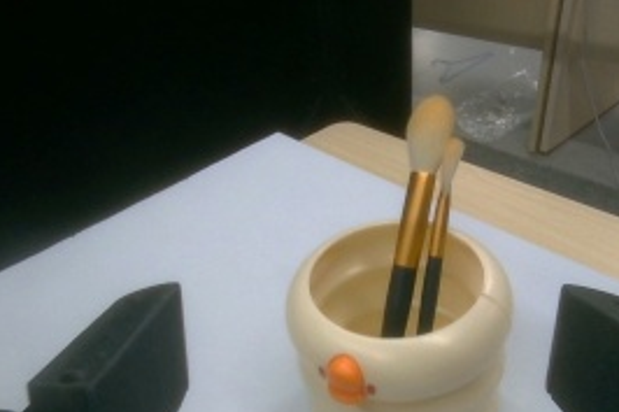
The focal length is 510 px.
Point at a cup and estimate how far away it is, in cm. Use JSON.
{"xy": [401, 389], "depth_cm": 20.1}
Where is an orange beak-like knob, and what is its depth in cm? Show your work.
Location: (343, 373)
Edge pixels: (326, 379), (364, 379)
Size in pixels = 364 - 326 = 38 px
Actual size ≈ 1.5 cm
Distance = focal length × actual size / size in pixels = 510 × 1.5 / 38 = 20.1 cm
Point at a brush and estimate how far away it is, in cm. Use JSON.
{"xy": [431, 119], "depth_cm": 22.1}
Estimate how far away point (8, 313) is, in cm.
39.9
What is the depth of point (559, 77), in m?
1.464
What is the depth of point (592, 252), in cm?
38.7
